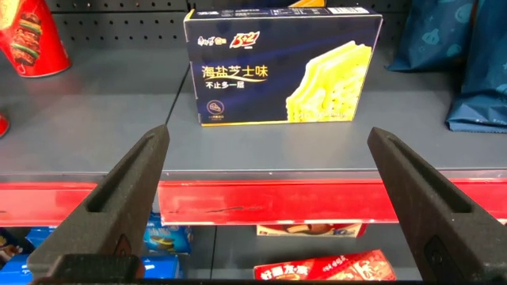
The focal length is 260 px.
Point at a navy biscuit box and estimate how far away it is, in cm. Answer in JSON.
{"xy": [280, 58], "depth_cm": 23.9}
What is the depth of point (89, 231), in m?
0.068
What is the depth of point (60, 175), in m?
0.224
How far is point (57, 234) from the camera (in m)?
0.067
